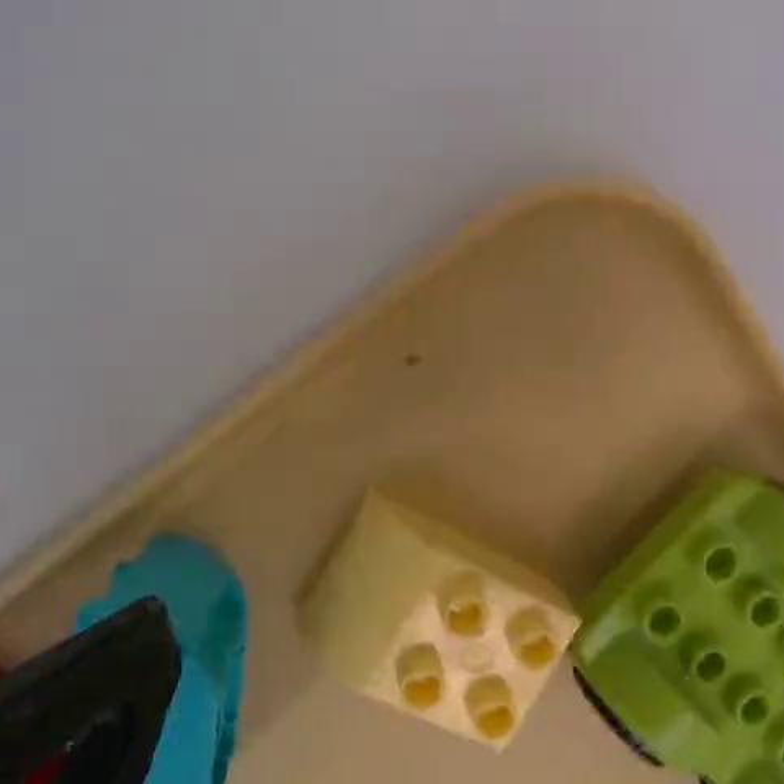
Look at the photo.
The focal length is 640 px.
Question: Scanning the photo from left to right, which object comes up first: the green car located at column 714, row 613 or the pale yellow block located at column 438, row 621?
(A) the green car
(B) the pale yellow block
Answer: B

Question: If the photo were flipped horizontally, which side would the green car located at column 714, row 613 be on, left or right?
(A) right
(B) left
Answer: B

